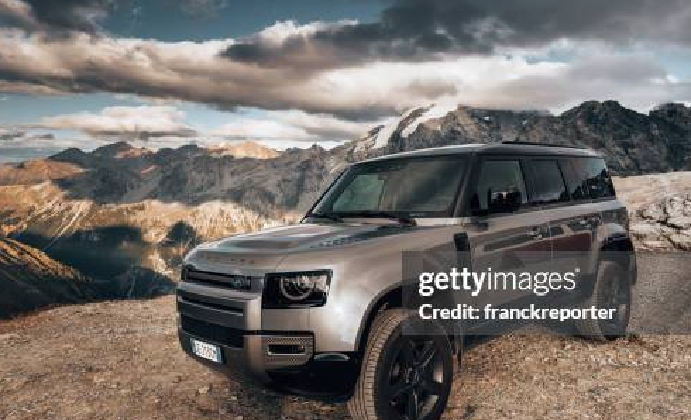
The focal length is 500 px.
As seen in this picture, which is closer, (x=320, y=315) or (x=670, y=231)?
(x=320, y=315)

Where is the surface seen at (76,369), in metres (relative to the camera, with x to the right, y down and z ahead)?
(-3.64, 2.17, 6.59)

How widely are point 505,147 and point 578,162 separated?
1.84m

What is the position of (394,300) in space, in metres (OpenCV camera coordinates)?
(0.42, 0.79, 4.32)

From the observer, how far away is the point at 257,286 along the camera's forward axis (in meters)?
3.96

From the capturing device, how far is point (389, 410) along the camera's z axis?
4.10 metres

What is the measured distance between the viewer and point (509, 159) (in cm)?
568

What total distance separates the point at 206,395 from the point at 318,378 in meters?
2.39

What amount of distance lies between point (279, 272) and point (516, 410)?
2.86 metres

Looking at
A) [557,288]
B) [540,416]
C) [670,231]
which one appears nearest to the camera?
[540,416]

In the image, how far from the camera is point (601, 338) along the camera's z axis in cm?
682

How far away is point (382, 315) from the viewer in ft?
13.6

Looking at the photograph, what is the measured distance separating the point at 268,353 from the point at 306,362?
1.04ft

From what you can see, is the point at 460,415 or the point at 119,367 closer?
the point at 460,415

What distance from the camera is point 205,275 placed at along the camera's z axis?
14.6ft

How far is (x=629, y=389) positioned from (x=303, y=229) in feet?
12.6

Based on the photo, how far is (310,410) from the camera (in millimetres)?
5183

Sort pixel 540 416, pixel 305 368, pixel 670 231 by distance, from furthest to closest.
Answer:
pixel 670 231 → pixel 540 416 → pixel 305 368

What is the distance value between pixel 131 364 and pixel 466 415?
4541 millimetres

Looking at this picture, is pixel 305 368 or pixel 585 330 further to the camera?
pixel 585 330

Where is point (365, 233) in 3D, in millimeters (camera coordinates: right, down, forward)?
(182, 212, 4522)

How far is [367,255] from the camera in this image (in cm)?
404

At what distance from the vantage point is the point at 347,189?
5.99 metres
